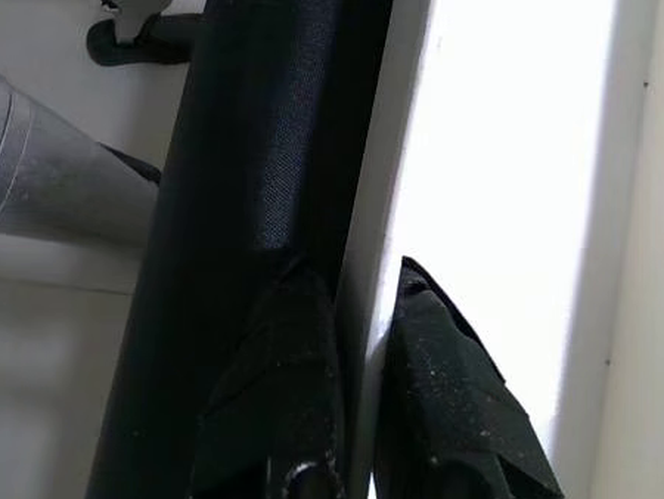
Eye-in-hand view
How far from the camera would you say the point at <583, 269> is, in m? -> approximately 0.169 metres
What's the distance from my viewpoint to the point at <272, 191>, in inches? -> approximately 4.5 inches
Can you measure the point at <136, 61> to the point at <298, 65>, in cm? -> approximately 67.7 centimetres
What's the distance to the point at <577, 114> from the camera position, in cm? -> approximately 16.7 centimetres
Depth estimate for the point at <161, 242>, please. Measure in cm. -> approximately 12.1 centimetres
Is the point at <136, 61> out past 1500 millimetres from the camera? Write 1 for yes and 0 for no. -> 0
